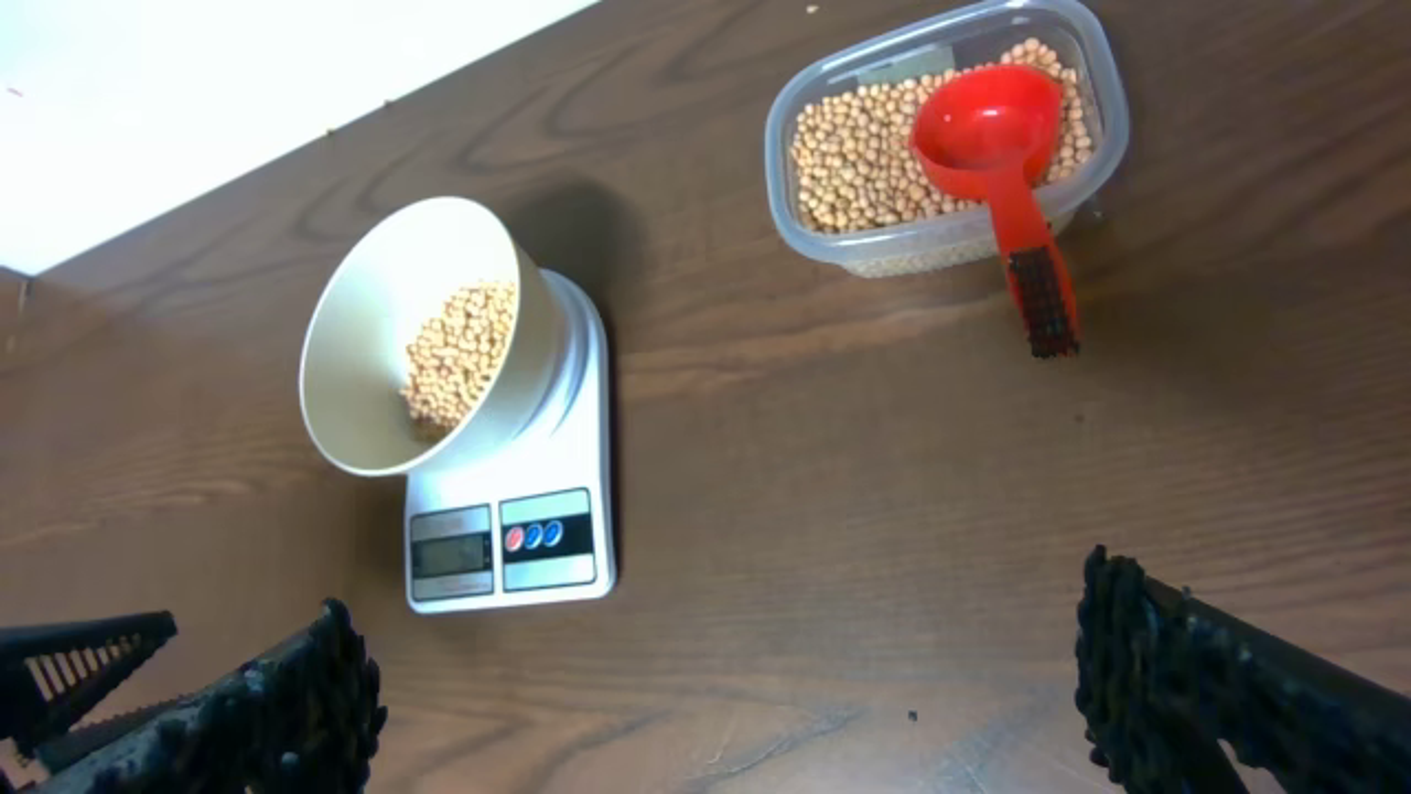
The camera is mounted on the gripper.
Suppose a robot must pull the bowl located at (437, 250), not push it, so it lines up with the image centre. Which side of the bowl located at (437, 250) should the gripper hold, right or left?
=> right
To get the bowl located at (437, 250) out of the picture by the longest sideways route, do I slide it left or right?
=> right
